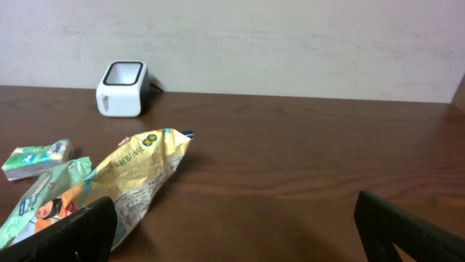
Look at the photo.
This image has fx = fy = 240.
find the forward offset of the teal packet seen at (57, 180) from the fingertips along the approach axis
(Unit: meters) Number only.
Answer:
0.151
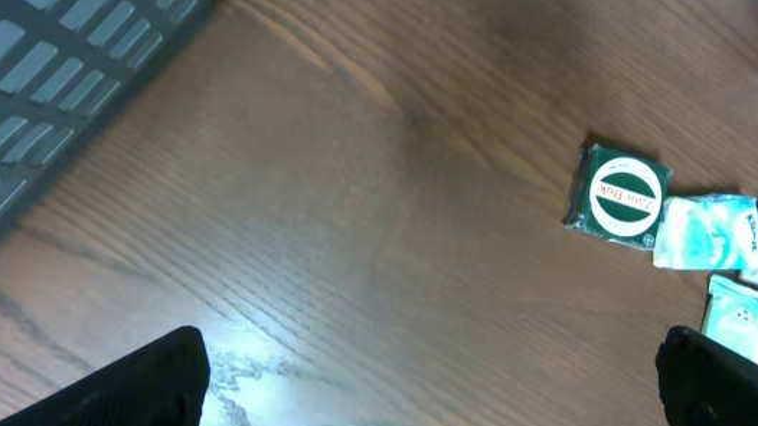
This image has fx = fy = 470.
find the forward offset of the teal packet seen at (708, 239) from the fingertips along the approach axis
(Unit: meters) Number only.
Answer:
0.213
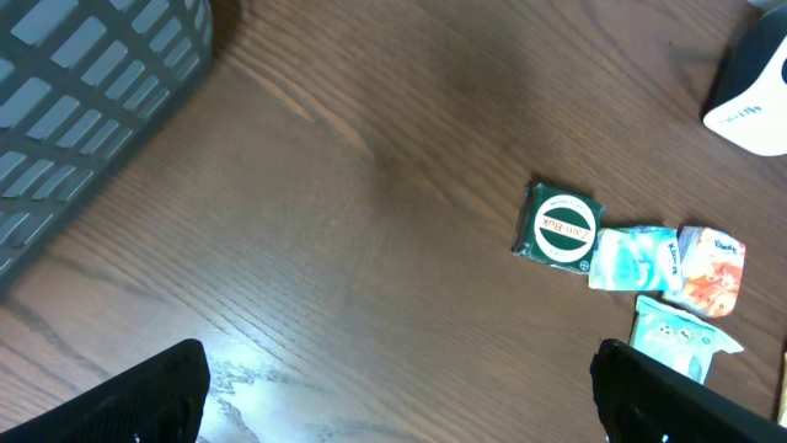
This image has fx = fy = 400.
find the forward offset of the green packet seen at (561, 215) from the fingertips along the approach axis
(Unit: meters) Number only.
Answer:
0.229
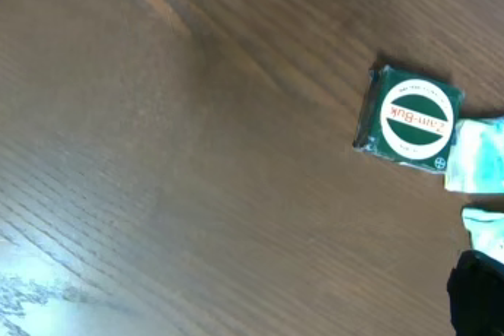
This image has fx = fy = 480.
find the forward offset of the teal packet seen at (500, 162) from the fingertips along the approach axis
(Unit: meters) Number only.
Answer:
0.212
